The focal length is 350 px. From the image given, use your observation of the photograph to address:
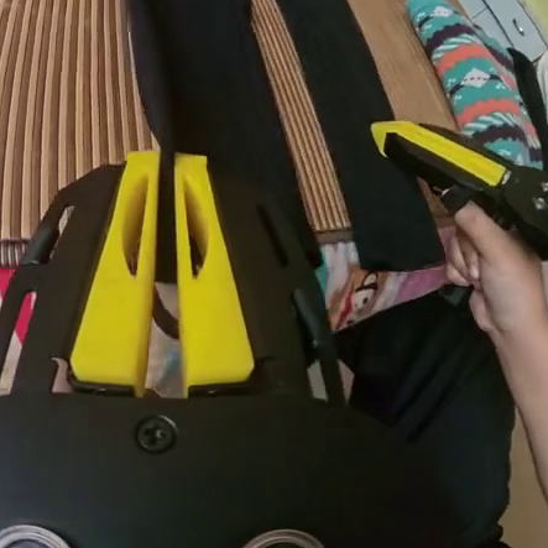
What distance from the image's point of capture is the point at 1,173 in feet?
0.448

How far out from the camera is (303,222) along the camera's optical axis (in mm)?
280

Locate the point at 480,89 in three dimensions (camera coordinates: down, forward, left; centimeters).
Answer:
(-29.8, 55.5, -41.1)

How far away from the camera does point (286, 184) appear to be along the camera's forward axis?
0.889ft

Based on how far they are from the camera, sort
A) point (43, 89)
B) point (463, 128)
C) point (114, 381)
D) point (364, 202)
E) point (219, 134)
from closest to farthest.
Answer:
point (114, 381) < point (43, 89) < point (219, 134) < point (364, 202) < point (463, 128)

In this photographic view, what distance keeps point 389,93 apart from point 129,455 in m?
0.510

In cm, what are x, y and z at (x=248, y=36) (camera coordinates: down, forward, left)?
(-20.5, 26.1, 1.3)

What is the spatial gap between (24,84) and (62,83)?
0.083 ft

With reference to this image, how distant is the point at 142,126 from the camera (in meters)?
0.195

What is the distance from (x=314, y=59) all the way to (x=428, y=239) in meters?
0.214

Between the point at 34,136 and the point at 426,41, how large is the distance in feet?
2.465

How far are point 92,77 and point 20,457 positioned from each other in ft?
0.711

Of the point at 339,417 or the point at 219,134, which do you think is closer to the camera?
the point at 339,417

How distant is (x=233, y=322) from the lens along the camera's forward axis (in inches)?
3.08

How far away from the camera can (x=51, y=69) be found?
15.6cm

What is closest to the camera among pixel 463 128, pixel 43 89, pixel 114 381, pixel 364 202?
pixel 114 381

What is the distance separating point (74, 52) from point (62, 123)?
58 mm

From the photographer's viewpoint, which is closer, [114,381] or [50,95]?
[114,381]

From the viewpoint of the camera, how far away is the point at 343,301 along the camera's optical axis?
316 mm

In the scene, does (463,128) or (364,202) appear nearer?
(364,202)

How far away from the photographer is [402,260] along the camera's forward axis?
32.7 cm

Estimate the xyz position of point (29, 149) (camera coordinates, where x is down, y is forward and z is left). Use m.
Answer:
(-0.061, 0.147, 0.130)

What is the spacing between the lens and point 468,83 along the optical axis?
563 mm
